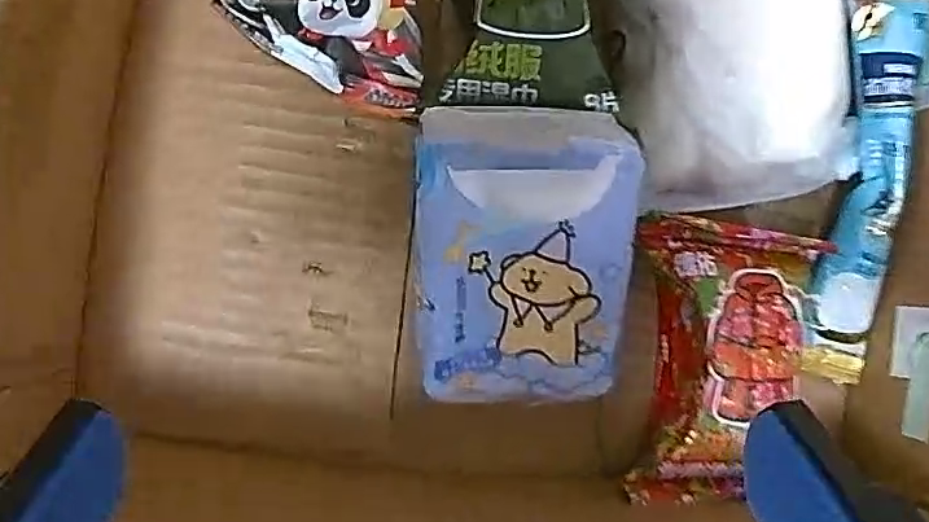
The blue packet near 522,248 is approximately 0.07m in width.
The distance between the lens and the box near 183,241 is 0.28m.
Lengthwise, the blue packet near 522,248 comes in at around 0.10m.
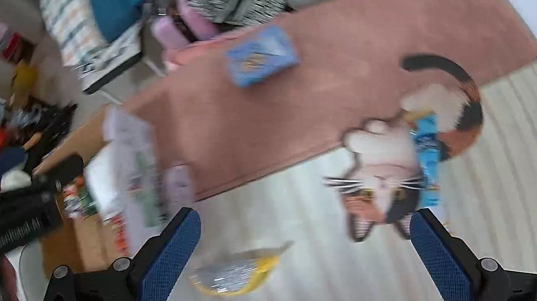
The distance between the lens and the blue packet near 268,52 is 0.35m.
